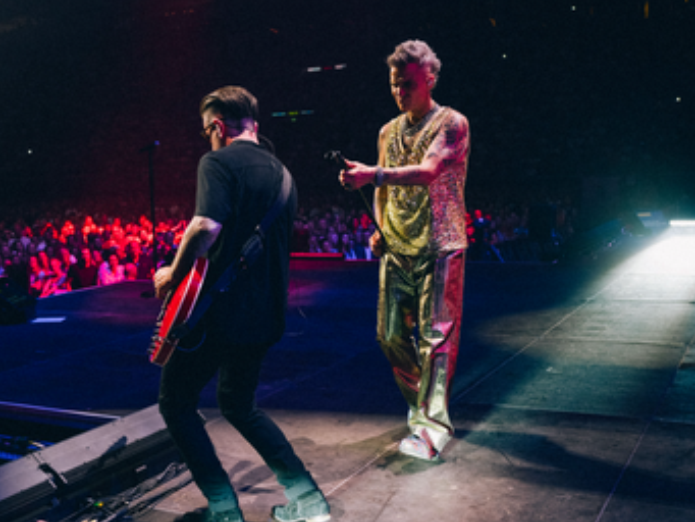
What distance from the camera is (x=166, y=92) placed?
20.9m

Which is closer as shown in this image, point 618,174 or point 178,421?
point 178,421

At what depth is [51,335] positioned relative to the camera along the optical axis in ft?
20.5

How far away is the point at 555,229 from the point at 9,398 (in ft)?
32.2

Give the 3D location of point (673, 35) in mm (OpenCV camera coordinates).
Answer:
(6481, -4505, 16833)

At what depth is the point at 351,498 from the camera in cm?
283

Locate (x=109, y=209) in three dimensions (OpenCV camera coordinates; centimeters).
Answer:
(-676, -149, 2134)

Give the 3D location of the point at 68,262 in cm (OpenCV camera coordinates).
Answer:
(-399, 1, 1065)

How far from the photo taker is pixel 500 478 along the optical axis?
306 cm

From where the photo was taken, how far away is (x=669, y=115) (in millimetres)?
16834

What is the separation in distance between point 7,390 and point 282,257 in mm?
2795

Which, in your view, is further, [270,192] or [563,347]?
[563,347]

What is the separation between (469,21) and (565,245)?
840cm

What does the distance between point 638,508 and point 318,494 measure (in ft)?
3.62

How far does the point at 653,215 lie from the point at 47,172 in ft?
53.1

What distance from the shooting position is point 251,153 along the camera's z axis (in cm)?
243

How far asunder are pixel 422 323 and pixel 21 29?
22084mm

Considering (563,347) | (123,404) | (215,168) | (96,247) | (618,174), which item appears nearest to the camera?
(215,168)

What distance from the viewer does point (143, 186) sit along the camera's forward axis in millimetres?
20856

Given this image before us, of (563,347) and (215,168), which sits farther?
(563,347)

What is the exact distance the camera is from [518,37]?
17476 millimetres

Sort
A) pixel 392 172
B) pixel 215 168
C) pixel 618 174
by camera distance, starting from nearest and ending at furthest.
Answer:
1. pixel 215 168
2. pixel 392 172
3. pixel 618 174

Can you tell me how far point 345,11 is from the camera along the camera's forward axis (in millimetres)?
18289
